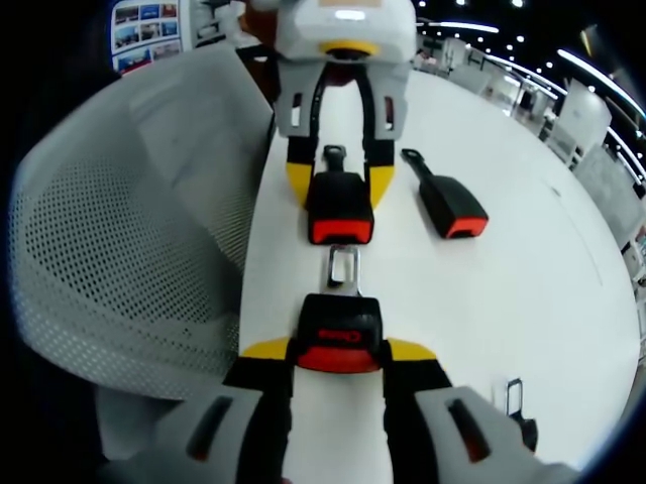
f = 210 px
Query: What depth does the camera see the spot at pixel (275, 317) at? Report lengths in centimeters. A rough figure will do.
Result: about 14 centimeters
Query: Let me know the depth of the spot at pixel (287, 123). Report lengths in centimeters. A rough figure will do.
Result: about 13 centimeters
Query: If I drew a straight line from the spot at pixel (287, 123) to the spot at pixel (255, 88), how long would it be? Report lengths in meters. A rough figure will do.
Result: about 0.28 meters
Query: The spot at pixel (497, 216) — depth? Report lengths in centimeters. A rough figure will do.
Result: about 20 centimeters
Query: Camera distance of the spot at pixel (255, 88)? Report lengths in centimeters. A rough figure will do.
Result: about 30 centimeters
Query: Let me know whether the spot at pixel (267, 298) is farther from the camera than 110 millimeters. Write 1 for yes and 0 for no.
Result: 1
